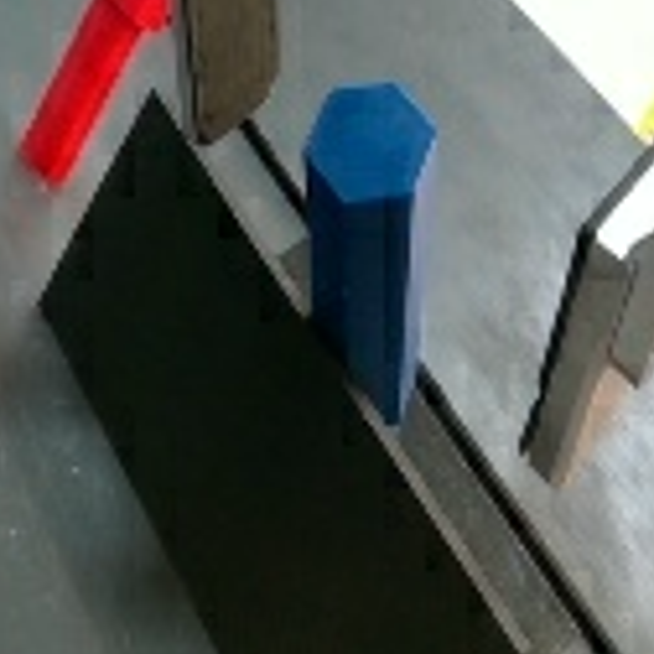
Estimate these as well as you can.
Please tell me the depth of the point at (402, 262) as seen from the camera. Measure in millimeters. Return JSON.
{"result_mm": 143}

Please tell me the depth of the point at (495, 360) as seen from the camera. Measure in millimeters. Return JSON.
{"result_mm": 406}

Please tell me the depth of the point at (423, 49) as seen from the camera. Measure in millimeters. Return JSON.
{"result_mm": 506}

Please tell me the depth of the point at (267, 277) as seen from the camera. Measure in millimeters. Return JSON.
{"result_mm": 164}

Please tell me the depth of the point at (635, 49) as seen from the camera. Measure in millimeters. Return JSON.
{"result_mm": 678}

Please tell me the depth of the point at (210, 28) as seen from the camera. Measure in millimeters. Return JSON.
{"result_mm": 150}

